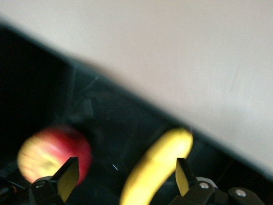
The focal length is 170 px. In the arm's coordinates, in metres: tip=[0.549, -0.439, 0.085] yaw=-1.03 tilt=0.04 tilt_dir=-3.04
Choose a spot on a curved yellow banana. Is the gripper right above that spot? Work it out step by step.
Curved yellow banana: pixel (158, 164)
Where the gripper would land: (131, 139)
Error right in the image ≈ 0.033 m
Error up in the image ≈ -0.014 m
Image right, in the arm's axes = (cos(yaw), sin(yaw)) = (cos(-1.03), sin(-1.03)) = (0.515, -0.857)
Image up, in the arm's axes = (-sin(yaw), cos(yaw)) = (0.857, 0.515)
Move = error right × image right + error up × image up = 0.033 × (0.515, -0.857) + (-0.014) × (0.857, 0.515) = (0.005, -0.035) m
Target = tip + move = (0.549, -0.439) + (0.005, -0.035) = (0.554, -0.474) m
Distance to move = √(0.005² + (-0.035)²) = 0.035 m
Lined up (within 0.02 m)? 0.035 ≥ 0.02, so no
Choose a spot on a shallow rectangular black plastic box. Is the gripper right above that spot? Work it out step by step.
Shallow rectangular black plastic box: pixel (106, 111)
Where the gripper would land: (131, 139)
Error right in the image ≈ -0.036 m
Error up in the image ≈ 0.044 m
Image right, in the arm's axes = (cos(yaw), sin(yaw)) = (cos(-1.03), sin(-1.03)) = (0.515, -0.857)
Image up, in the arm's axes = (-sin(yaw), cos(yaw)) = (0.857, 0.515)
Move = error right × image right + error up × image up = -0.036 × (0.515, -0.857) + 0.044 × (0.857, 0.515) = (0.019, 0.054) m
Target = tip + move = (0.549, -0.439) + (0.019, 0.054) = (0.568, -0.385) m
Distance to move = √(0.019² + 0.054²) = 0.057 m
Lined up (within 0.02 m)? 0.057 ≥ 0.02, so no
